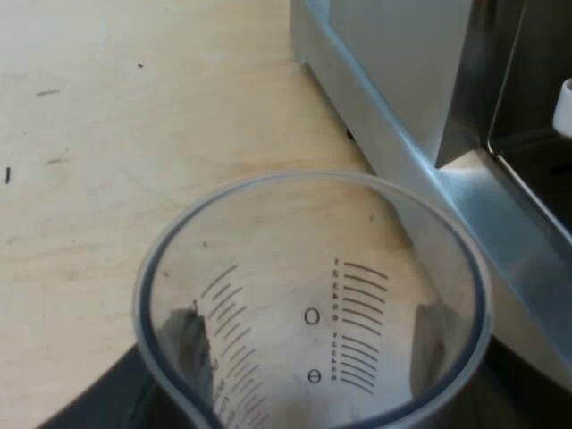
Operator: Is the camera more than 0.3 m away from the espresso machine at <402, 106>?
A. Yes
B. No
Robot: B
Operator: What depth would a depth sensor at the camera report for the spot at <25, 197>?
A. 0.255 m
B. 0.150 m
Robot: A
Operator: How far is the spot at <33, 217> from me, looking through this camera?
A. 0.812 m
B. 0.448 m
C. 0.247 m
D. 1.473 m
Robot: C
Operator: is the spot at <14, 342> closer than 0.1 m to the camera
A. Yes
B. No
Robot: B
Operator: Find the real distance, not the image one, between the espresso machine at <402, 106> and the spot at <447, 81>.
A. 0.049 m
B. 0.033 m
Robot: B
